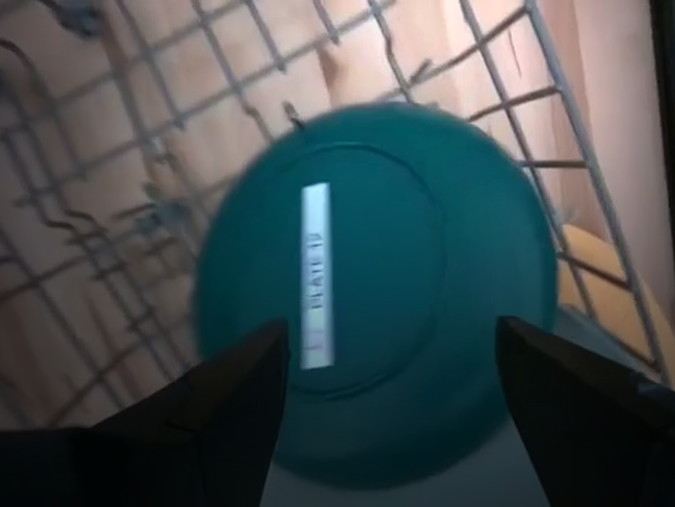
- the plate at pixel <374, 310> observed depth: 192 millimeters.
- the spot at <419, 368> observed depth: 181 millimeters.
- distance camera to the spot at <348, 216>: 208 millimeters.
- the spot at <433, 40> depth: 296 millimeters.
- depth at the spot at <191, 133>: 303 millimeters.
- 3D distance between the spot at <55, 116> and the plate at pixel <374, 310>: 252 millimeters.
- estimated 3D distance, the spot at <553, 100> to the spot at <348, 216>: 196 millimeters.
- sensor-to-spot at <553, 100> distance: 307 millimeters.
